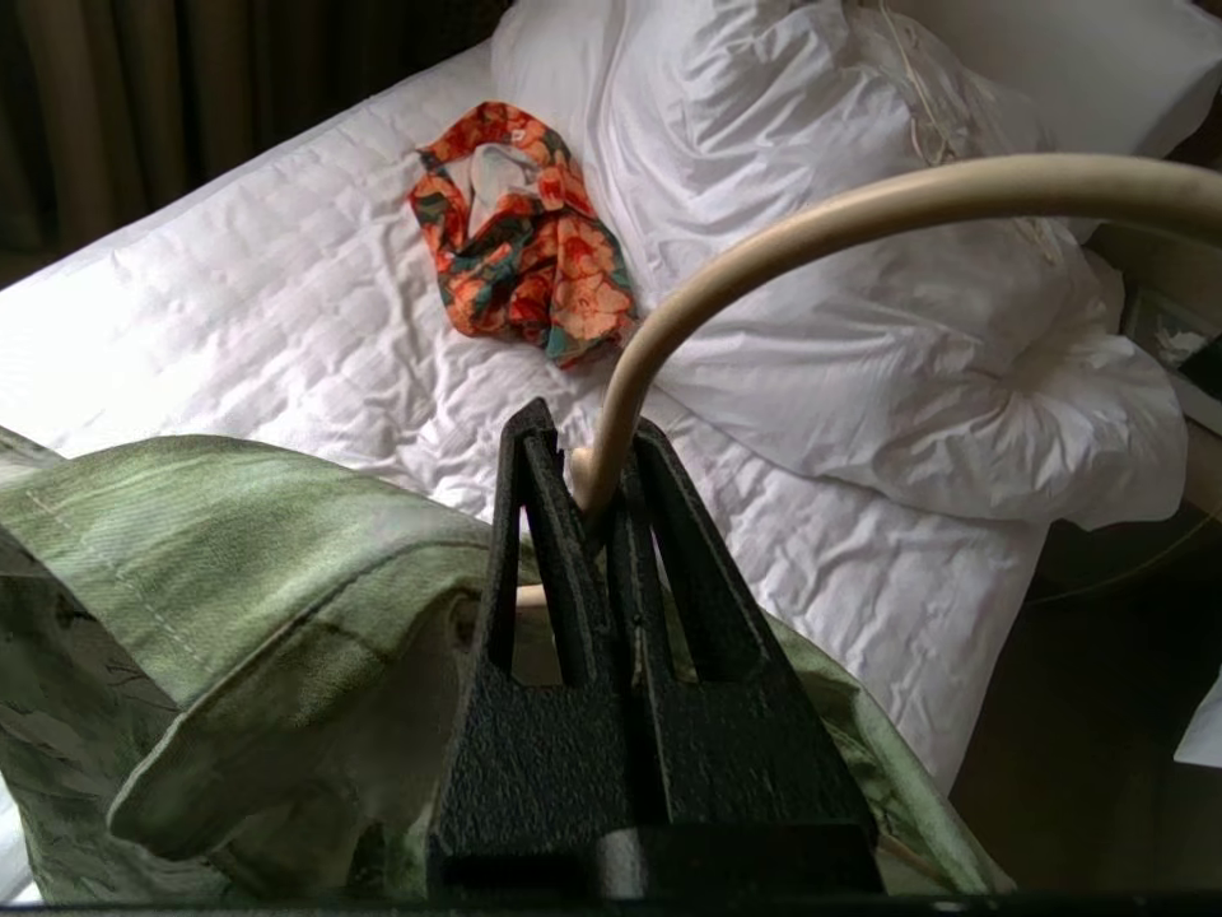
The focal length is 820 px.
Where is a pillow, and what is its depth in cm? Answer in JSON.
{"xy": [914, 371], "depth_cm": 97.3}
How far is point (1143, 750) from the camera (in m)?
1.73
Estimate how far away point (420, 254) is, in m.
1.13
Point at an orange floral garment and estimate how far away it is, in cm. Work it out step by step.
Position in the image: (530, 269)
Endpoints: (437, 271), (591, 208)
Apparent size = sqrt((591 - 437)^2 + (271 - 208)^2) = 166 px
Real size: about 22.2 cm
Distance = focal length * real size / apparent size = 820 * 22.2 / 166 = 109.7 cm
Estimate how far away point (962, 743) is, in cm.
94.6
